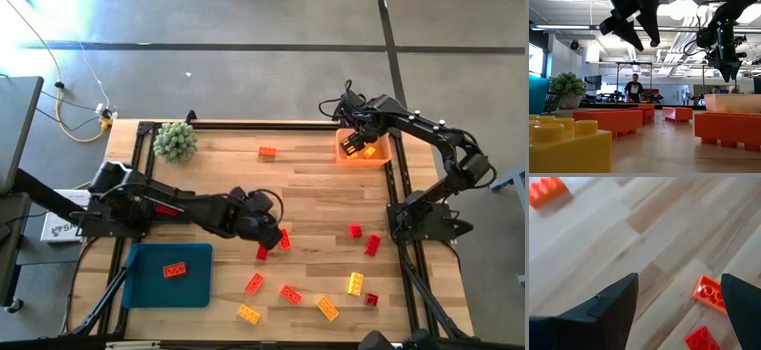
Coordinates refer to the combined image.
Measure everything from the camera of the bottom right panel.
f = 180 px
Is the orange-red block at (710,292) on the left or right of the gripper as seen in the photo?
The orange-red block at (710,292)? right.
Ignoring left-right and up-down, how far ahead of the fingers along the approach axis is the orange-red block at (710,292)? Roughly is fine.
11 cm in the pointing direction.
